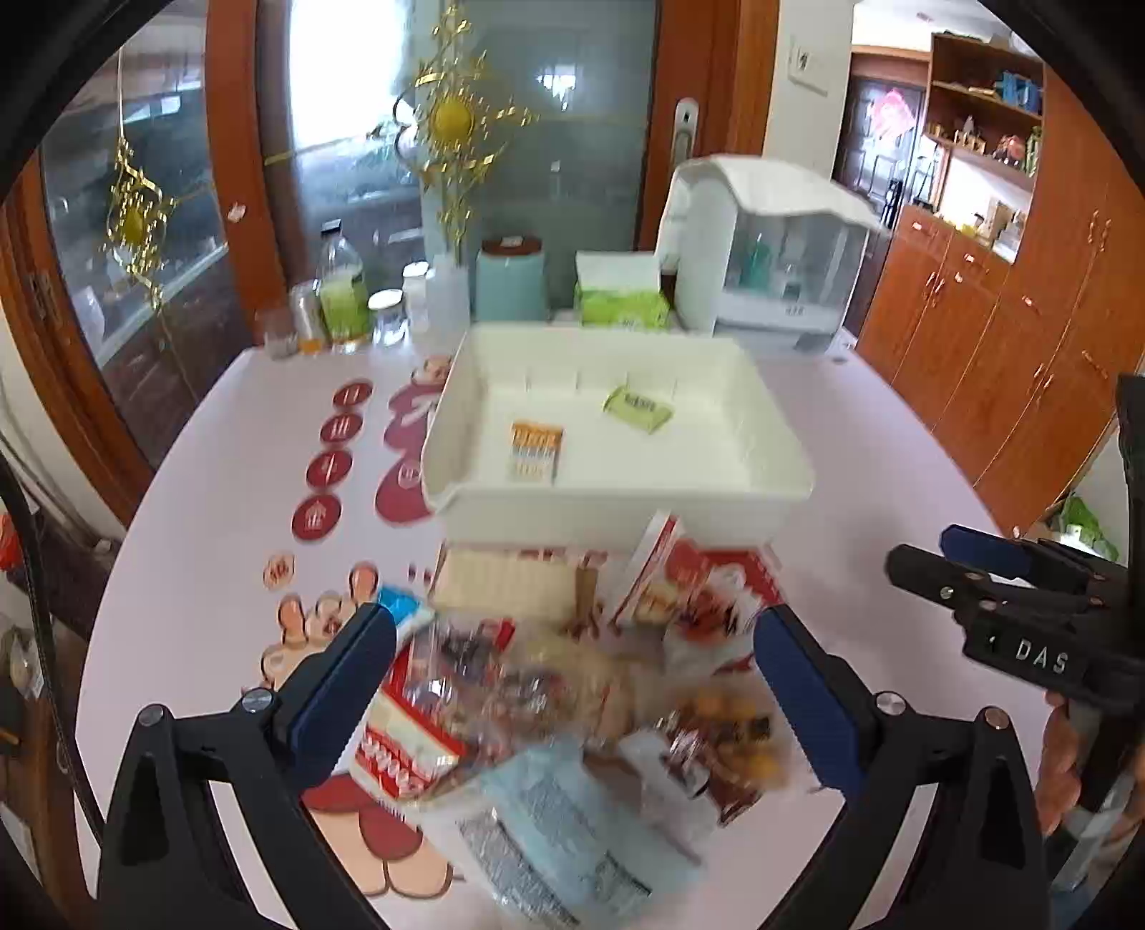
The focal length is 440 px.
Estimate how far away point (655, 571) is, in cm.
29.7
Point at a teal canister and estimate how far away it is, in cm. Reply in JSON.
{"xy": [510, 280], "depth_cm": 54.1}
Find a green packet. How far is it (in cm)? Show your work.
Location: (637, 410)
Endpoints: (607, 394), (666, 423)
Size in pixels = sqrt((666 - 607)**2 + (423 - 394)**2) = 66 px
Physical size ~ 7.4 cm
Depth = focal length * physical size / size in pixels = 440 * 7.4 / 66 = 49.3 cm
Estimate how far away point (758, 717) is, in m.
0.23
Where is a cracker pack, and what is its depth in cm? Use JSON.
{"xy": [502, 584], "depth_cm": 32.6}
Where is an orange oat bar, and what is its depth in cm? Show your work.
Location: (535, 451)
Endpoints: (510, 450), (559, 454)
Size in pixels = sqrt((559 - 510)**2 + (454 - 450)**2) = 49 px
Physical size ~ 4.7 cm
Depth = focal length * physical size / size in pixels = 440 * 4.7 / 49 = 42.2 cm
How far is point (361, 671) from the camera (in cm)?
8.7
